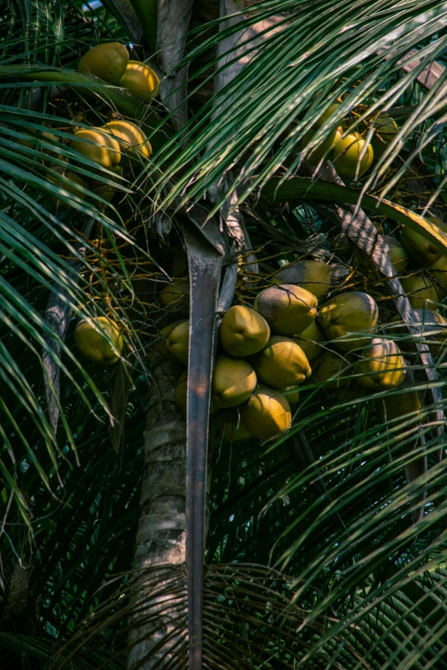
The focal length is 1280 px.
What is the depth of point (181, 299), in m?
4.87
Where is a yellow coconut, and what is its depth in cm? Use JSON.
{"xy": [287, 308], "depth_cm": 465.1}
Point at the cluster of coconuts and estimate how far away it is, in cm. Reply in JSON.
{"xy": [287, 349], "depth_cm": 463.4}
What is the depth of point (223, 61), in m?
4.94
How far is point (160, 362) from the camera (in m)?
4.97
